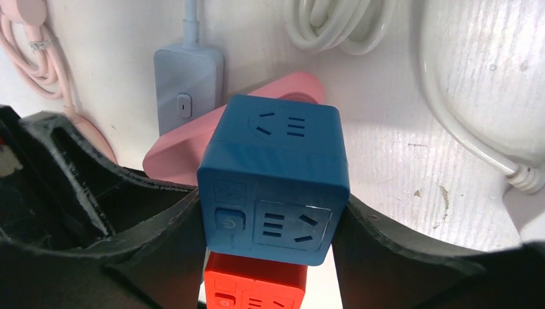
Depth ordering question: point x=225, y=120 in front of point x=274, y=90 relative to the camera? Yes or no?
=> yes
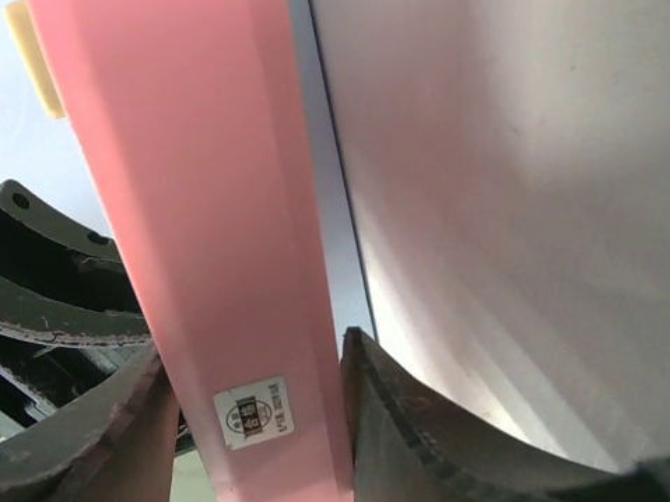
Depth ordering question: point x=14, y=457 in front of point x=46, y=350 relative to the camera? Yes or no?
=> yes
